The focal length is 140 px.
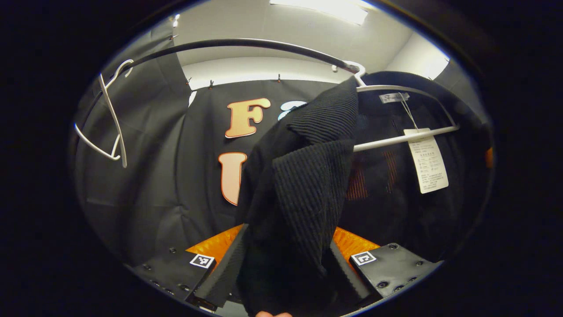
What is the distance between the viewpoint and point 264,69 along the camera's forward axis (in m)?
1.235

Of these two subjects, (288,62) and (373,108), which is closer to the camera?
(373,108)

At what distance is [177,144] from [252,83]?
0.692 m

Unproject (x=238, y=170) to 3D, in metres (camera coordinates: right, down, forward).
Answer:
(-0.215, 0.056, 0.675)

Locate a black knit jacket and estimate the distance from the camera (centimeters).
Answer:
(308, 189), 8.6 centimeters

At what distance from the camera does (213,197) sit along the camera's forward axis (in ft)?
2.201

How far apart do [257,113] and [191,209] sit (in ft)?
2.365

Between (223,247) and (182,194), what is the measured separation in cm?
71.7

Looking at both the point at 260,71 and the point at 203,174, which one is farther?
the point at 260,71

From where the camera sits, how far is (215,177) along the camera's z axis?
2.268 ft

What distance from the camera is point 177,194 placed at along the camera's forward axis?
1.903ft

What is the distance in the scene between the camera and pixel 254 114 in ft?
2.525

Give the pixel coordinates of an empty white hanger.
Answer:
[122,149]

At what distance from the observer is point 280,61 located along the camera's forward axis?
4.358 ft

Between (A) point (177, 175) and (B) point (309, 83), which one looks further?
(B) point (309, 83)

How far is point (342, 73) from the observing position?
141.0cm

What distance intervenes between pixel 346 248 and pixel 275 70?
1.680 meters

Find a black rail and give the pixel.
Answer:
(246, 43)

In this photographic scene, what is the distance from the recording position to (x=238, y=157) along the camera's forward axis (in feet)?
2.267

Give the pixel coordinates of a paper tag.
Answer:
(426, 160)

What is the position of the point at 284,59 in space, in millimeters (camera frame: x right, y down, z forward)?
(44, -1464, 1358)
